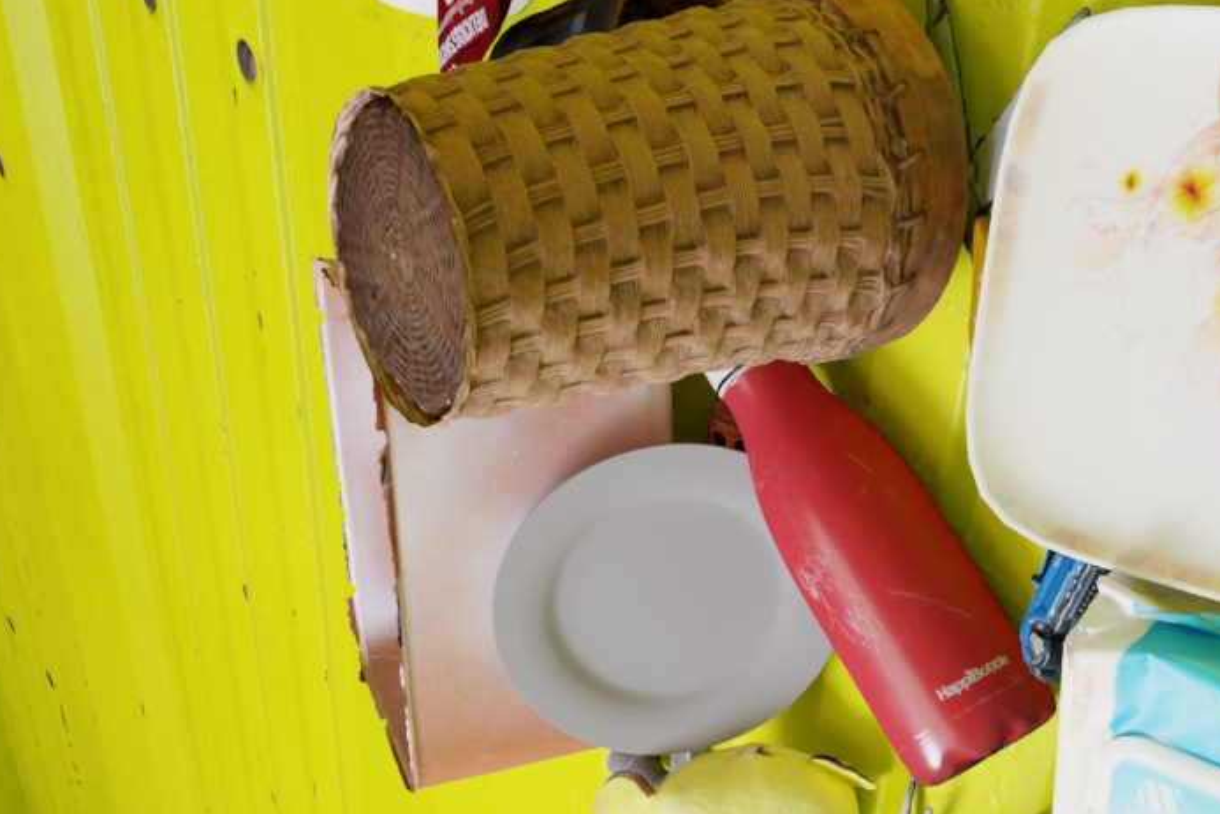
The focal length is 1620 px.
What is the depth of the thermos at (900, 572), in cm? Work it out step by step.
Edge pixels: (760, 365), (994, 755)
Real size across the line of sight ≈ 20.6 cm
Size in pixels = √((994 - 760)² + (755 - 365)²) = 455 px
Depth = focal length · real size / size in pixels = 1620 · 20.6 / 455 = 73.3 cm
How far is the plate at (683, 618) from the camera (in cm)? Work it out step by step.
Edge pixels: (505, 671), (778, 551)
Real size across the line of sight ≈ 14.9 cm
Size in pixels = √((778 - 505)² + (671 - 551)²) = 298 px
Depth = focal length · real size / size in pixels = 1620 · 14.9 / 298 = 81.0 cm
